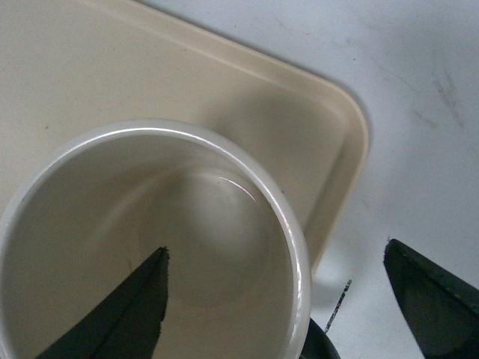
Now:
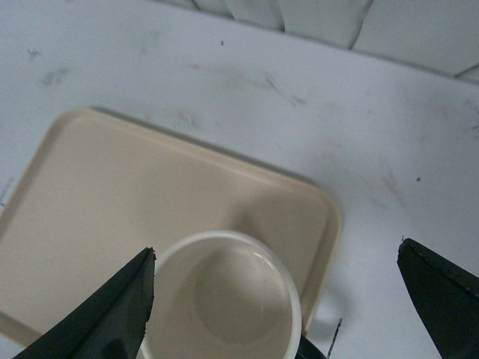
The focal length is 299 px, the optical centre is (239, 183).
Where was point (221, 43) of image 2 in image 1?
out of view
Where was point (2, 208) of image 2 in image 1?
out of view
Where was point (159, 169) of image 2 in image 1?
[92, 47]
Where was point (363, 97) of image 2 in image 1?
out of view
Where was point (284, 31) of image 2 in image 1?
out of view
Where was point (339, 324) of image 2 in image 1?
[346, 288]
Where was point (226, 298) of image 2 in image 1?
[186, 244]
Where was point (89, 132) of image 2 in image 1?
out of view
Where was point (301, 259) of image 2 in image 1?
[300, 194]
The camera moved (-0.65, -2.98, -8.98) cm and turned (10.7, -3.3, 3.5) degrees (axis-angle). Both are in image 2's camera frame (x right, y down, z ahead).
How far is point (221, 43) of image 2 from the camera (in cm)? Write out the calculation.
Same point in image 1: out of view, so can't triangulate
Depth by eye ≈ 32.3 cm
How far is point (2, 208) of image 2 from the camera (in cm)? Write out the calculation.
Same point in image 1: out of view, so can't triangulate
Depth by eye ≈ 30.5 cm
